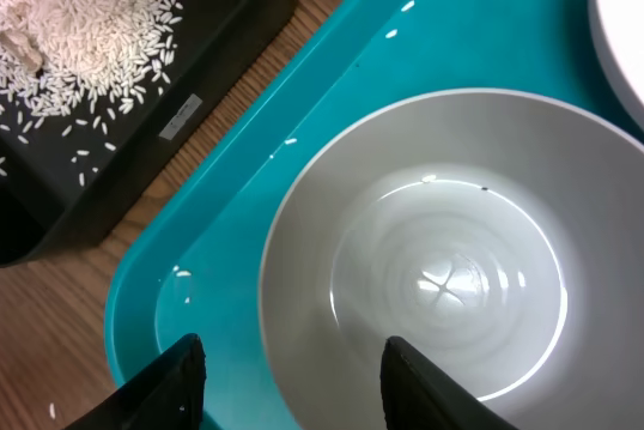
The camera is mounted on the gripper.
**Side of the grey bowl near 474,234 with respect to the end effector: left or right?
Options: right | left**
right

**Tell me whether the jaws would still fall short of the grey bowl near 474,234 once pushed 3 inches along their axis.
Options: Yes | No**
No

